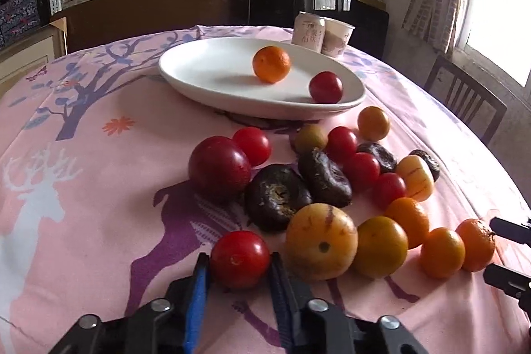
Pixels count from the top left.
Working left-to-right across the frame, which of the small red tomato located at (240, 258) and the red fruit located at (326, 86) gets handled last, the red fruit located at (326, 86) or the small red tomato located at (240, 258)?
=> the red fruit
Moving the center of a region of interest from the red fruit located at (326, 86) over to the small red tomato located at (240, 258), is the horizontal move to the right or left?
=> left
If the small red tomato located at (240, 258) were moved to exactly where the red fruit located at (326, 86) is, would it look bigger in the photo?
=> no
